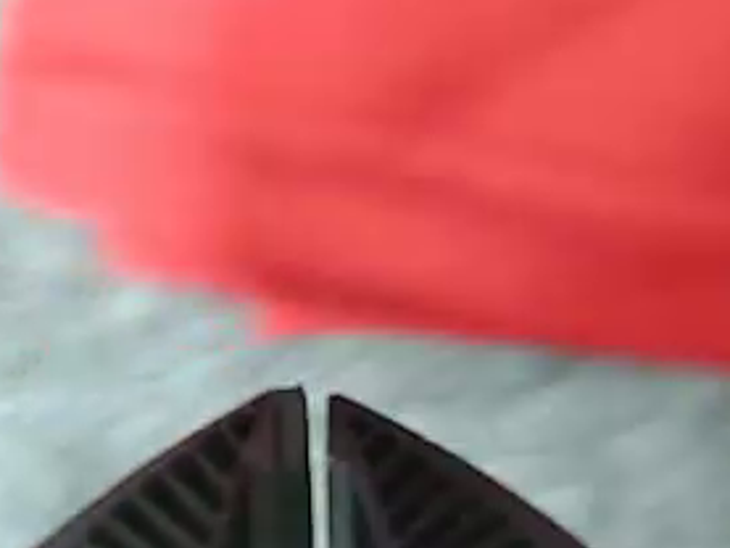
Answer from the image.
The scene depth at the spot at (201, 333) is 0.15 metres.
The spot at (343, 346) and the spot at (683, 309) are 0.04 metres apart.
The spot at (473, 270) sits 0.14 metres from the camera.
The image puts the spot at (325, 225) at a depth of 0.15 metres.
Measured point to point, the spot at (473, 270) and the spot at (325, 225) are 0.02 metres apart.
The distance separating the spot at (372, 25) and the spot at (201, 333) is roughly 0.04 metres.
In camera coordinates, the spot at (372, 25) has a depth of 0.14 metres.
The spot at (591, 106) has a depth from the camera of 0.14 metres.
